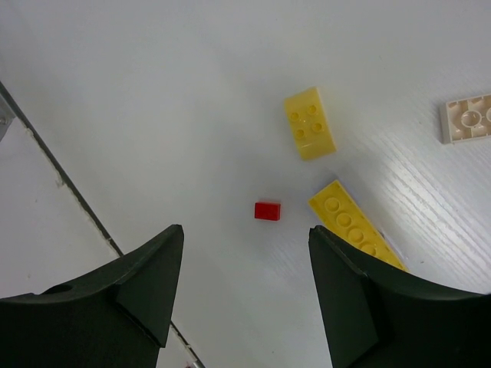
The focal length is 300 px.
How far are the tiny red brick near 267,211 and the long yellow brick near 354,234 from each other (inches)? Digits only.
3.4
How wide does the hand have to open to take the square yellow brick near 311,123 (inches)? Digits only.
1.3
Could you estimate how far the square yellow brick near 311,123 is from the camera (inches)? Digits only.
10.5
